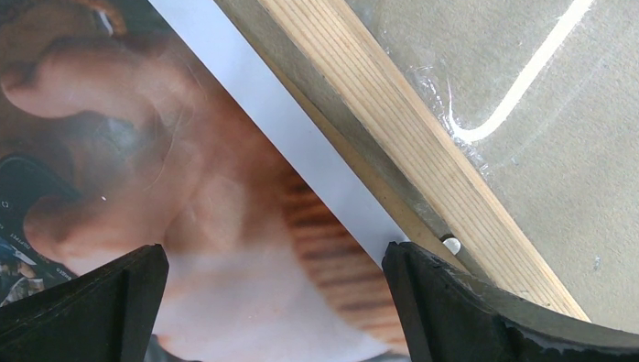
- Of the spot at pixel (529, 310) and the spot at pixel (631, 217), which has the smaller depth?
- the spot at pixel (529, 310)
- Of the spot at pixel (619, 326) and the spot at pixel (281, 34), which has the smaller depth?
- the spot at pixel (281, 34)
- Of the spot at pixel (557, 209) and the spot at pixel (471, 197), which has the smaller depth?
- the spot at pixel (471, 197)
- Is the spot at pixel (359, 169) less than 7 cm away from where the picture was taken? True or false?
- false
- How far off is the spot at pixel (529, 310) from the spot at pixel (281, 34)? No need to be exact.
- 11 cm
- Roughly how far is the spot at pixel (359, 169) from the spot at pixel (619, 326) in the actual scene? No need to be exact.
- 13 cm
- Give an estimate of the distance between the spot at pixel (557, 209) and the spot at pixel (631, 217). No need to be exact.
- 3 cm
